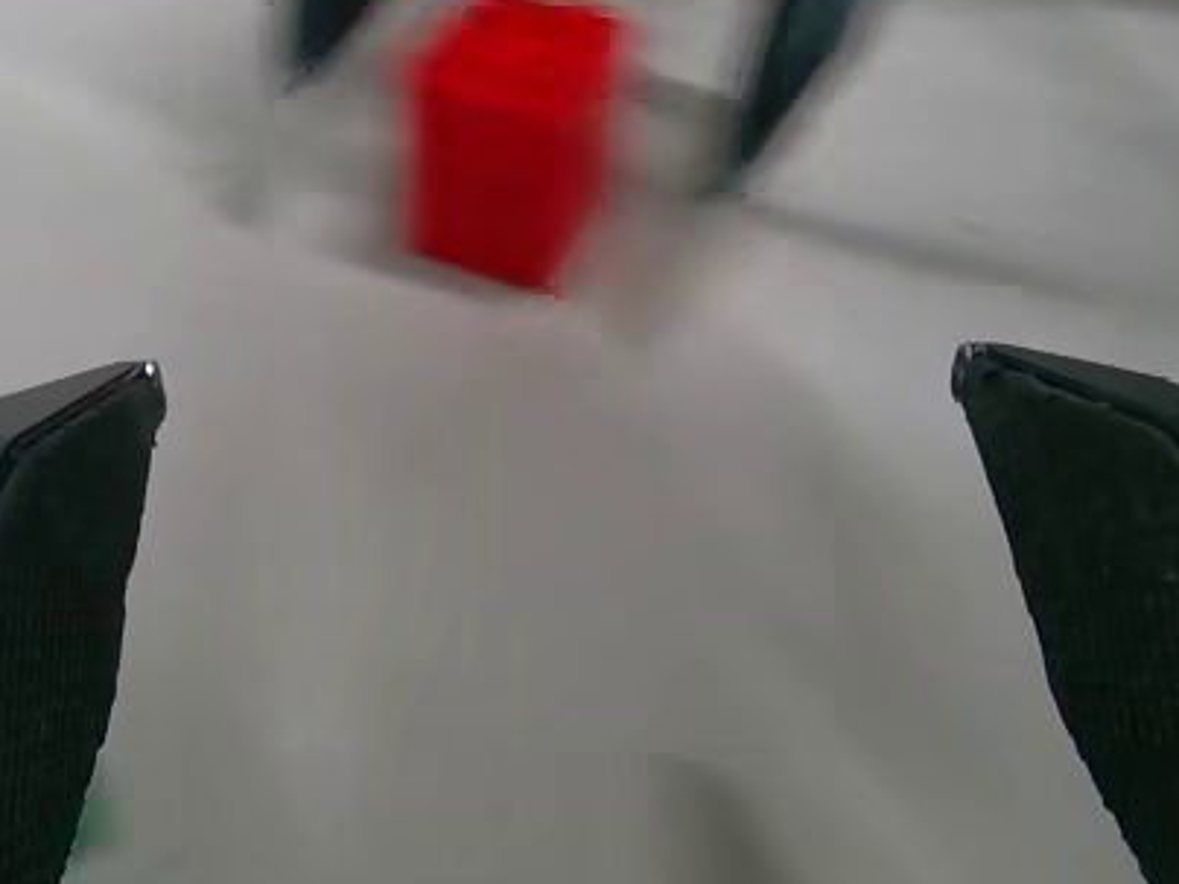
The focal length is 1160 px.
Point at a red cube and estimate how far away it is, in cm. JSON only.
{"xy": [515, 77], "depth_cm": 17.9}
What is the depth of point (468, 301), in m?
0.20
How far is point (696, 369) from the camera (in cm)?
18.9
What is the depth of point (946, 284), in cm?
19.9
